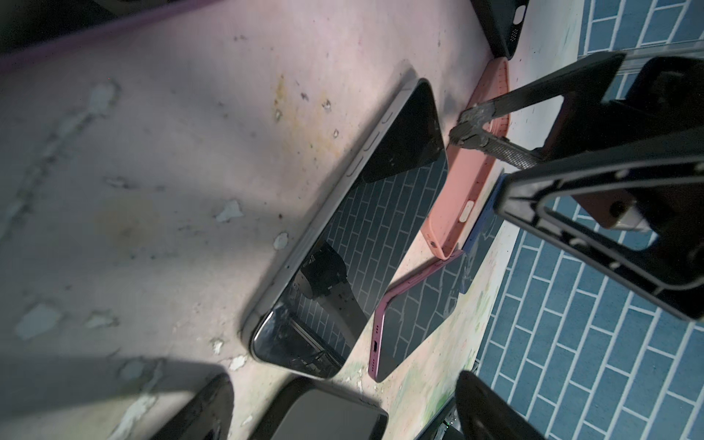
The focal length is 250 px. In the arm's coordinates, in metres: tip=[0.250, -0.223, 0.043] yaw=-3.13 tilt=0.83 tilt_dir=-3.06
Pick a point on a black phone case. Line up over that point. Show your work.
Black phone case: at (323, 415)
Going straight down, the gripper lands at: (298, 347)
Error right in the image ≈ 0.015 m
Error up in the image ≈ -0.064 m
Image right, in the arm's axes = (cos(yaw), sin(yaw)) = (cos(-3.13), sin(-3.13)) = (-1.000, -0.012)
Image up, in the arm's axes = (-sin(yaw), cos(yaw)) = (0.012, -1.000)
Move = error right · image right + error up · image up = 0.015 · (-1.000, -0.012) + (-0.064) · (0.012, -1.000) = (-0.016, 0.064) m
Goal = tip + move = (0.250, -0.223) + (-0.016, 0.064) = (0.234, -0.159) m
Length of the move = √((-0.016)² + 0.064²) = 0.066 m
Lined up already (within 0.02 m)? 0.066 ≥ 0.02, so no
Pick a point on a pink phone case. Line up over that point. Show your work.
Pink phone case: at (468, 191)
Going straight down, the gripper lands at: (298, 347)
Error right in the image ≈ 0.209 m
Error up in the image ≈ 0.029 m
Image right, in the arm's axes = (cos(yaw), sin(yaw)) = (cos(-3.13), sin(-3.13)) = (-1.000, -0.012)
Image up, in the arm's axes = (-sin(yaw), cos(yaw)) = (0.012, -1.000)
Move = error right · image right + error up · image up = 0.209 · (-1.000, -0.012) + 0.029 · (0.012, -1.000) = (-0.209, -0.032) m
Goal = tip + move = (0.250, -0.223) + (-0.209, -0.032) = (0.041, -0.255) m
Length of the move = √((-0.209)² + (-0.032)²) = 0.211 m
Lined up already (within 0.02 m)? 0.211 ≥ 0.02, so no
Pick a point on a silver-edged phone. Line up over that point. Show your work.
Silver-edged phone: at (380, 213)
Going straight down, the gripper lands at: (298, 347)
Error right in the image ≈ 0.056 m
Error up in the image ≈ 0.045 m
Image right, in the arm's axes = (cos(yaw), sin(yaw)) = (cos(-3.13), sin(-3.13)) = (-1.000, -0.012)
Image up, in the arm's axes = (-sin(yaw), cos(yaw)) = (0.012, -1.000)
Move = error right · image right + error up · image up = 0.056 · (-1.000, -0.012) + 0.045 · (0.012, -1.000) = (-0.055, -0.046) m
Goal = tip + move = (0.250, -0.223) + (-0.055, -0.046) = (0.195, -0.269) m
Length of the move = √((-0.055)² + (-0.046)²) = 0.072 m
Lined up already (within 0.02 m)? 0.072 ≥ 0.02, so no
